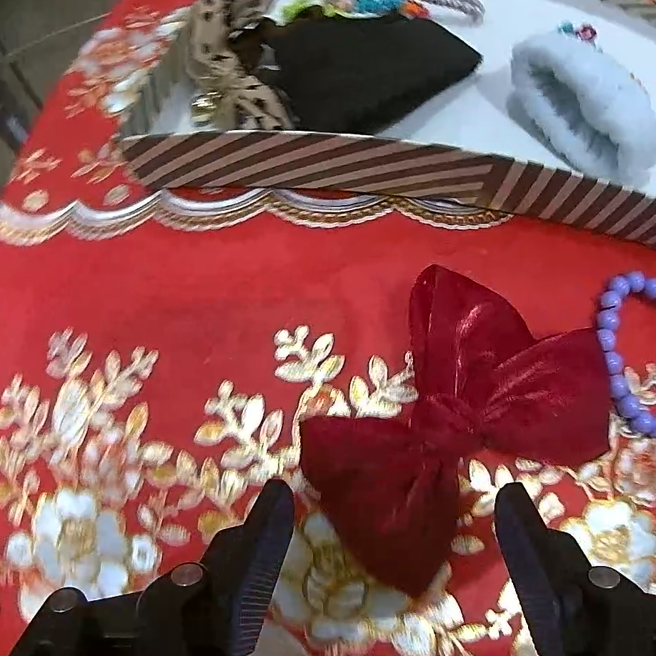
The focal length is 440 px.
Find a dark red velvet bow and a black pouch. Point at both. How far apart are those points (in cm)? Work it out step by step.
Dark red velvet bow: at (448, 420), depth ≈ 13.2 cm
Black pouch: at (369, 69), depth ≈ 13.7 cm
Offset in the image plane ≈ 13.4 cm
Depth offset = 13.7 - 13.2 = 0.5 cm
Straight-line distance = √(offset in the image plane² + depth offset²) = √(13.4² + 0.5²) = 13.4 cm
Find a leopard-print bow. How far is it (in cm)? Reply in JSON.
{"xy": [233, 56], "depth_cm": 15.0}
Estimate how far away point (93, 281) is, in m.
0.150
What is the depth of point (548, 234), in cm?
17.0
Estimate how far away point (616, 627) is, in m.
0.062
